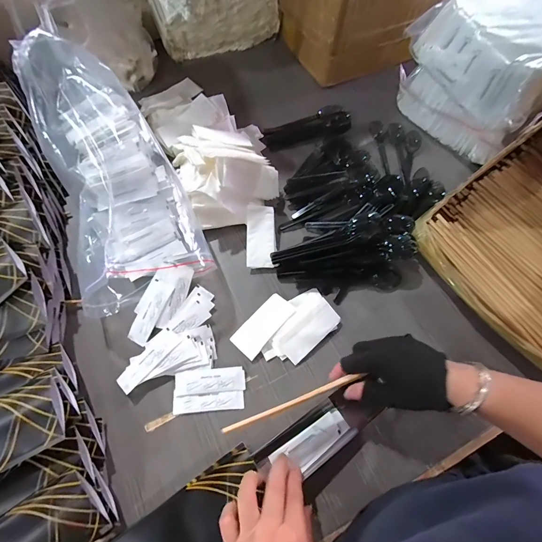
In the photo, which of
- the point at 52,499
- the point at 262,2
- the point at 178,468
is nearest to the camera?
the point at 52,499

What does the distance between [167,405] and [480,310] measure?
45.2 cm

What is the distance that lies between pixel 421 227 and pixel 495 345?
0.666 ft

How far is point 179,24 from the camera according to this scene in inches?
24.04

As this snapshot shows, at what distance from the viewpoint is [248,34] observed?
67.8 centimetres

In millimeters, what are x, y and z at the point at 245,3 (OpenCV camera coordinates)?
(-52, -554, 647)

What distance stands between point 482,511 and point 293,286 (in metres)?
0.316

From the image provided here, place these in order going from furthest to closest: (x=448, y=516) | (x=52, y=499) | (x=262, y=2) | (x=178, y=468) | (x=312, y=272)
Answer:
1. (x=262, y=2)
2. (x=312, y=272)
3. (x=178, y=468)
4. (x=52, y=499)
5. (x=448, y=516)

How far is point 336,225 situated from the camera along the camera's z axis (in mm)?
512

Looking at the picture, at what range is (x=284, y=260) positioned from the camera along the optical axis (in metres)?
0.487

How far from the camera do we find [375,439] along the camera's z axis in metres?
0.402

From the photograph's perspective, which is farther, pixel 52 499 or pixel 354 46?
pixel 354 46

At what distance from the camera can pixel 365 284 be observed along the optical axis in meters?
0.482

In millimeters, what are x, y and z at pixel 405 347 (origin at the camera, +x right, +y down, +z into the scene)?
(163, 93, 379)

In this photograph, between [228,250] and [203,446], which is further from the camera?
[228,250]

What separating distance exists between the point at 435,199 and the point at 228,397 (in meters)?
0.462

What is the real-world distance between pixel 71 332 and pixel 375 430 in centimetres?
44.0

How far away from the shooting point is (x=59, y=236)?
0.489 metres

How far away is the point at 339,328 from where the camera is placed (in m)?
0.461

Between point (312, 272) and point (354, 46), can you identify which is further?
point (354, 46)

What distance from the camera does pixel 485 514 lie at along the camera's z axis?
22.1 centimetres

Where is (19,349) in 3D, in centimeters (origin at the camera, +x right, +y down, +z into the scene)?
(-32.0, 10.0, 39.7)

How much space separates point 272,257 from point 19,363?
0.358 m
